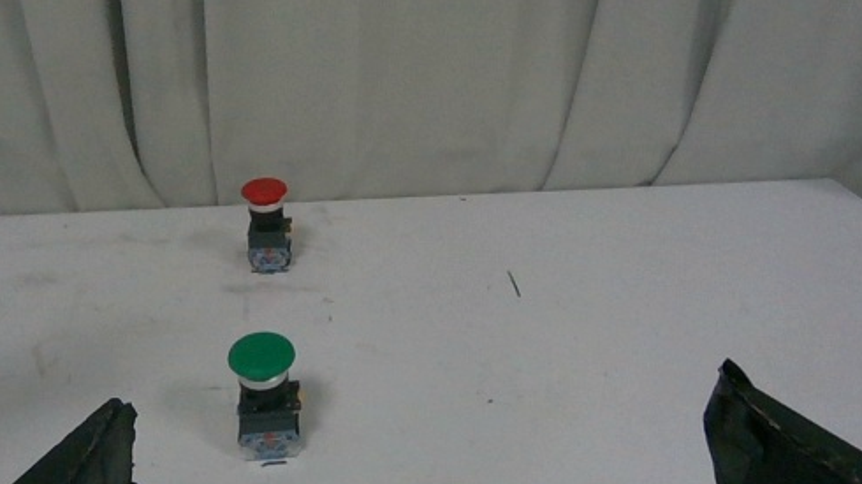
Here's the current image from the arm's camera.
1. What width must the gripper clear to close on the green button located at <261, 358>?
1.5 inches
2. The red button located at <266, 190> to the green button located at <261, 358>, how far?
8.5 inches
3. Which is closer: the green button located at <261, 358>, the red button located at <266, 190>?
the green button
